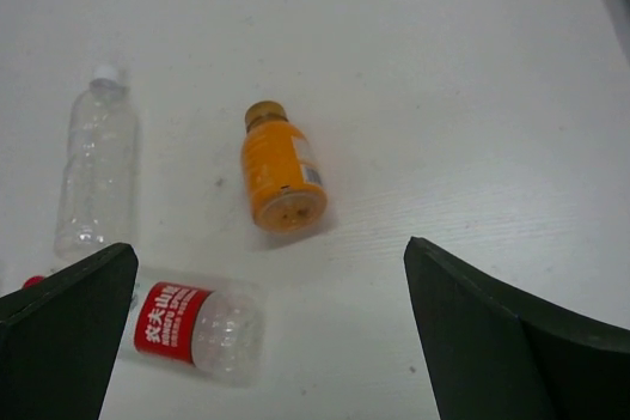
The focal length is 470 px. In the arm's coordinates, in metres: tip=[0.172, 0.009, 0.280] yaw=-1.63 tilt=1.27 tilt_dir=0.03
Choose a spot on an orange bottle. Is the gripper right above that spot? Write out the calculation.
Orange bottle: pixel (281, 175)
Going straight down, the gripper lands at: (368, 330)
Offset right in the picture ≈ -0.048 m
Offset up in the picture ≈ 0.107 m
Picture right, in the arm's axes = (cos(yaw), sin(yaw)) = (cos(-1.63), sin(-1.63)) = (-0.059, -0.998)
Picture up, in the arm's axes = (-sin(yaw), cos(yaw)) = (0.998, -0.059)
Move = offset right × picture right + offset up × picture up = -0.048 × (-0.059, -0.998) + 0.107 × (0.998, -0.059) = (0.110, 0.042) m
Target = tip + move = (0.172, 0.009) + (0.110, 0.042) = (0.282, 0.051) m
Length of the move = √(0.110² + 0.042²) = 0.118 m
Lined up (within 0.02 m)? 0.118 ≥ 0.02, so no
